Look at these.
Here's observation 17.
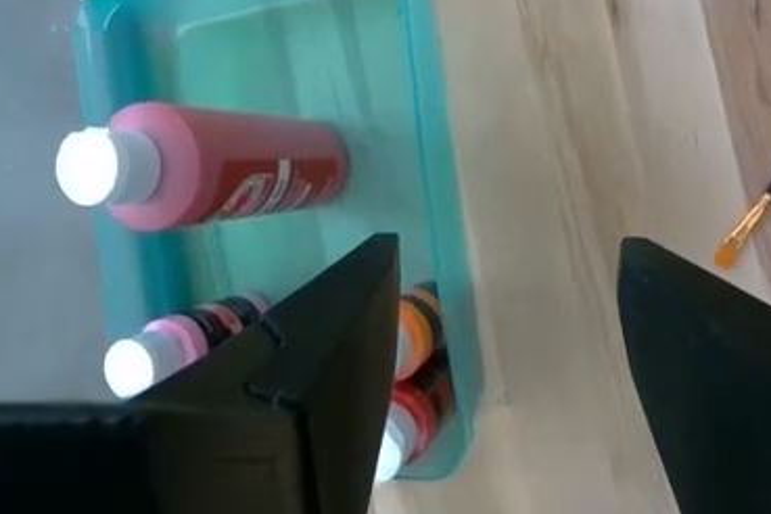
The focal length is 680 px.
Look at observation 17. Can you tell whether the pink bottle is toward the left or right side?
left
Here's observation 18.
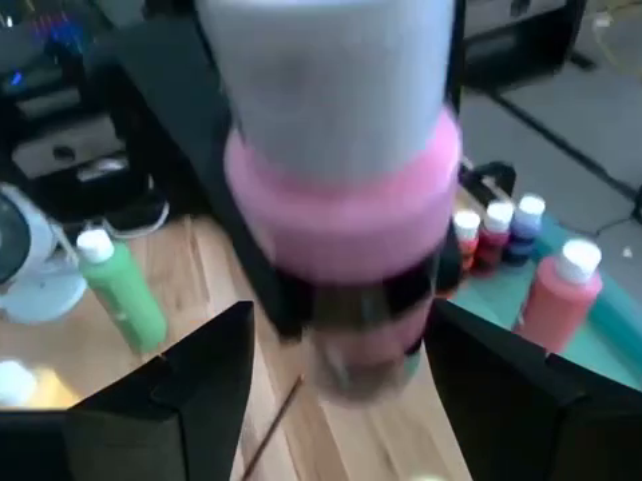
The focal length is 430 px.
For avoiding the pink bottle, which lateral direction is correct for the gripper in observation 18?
left
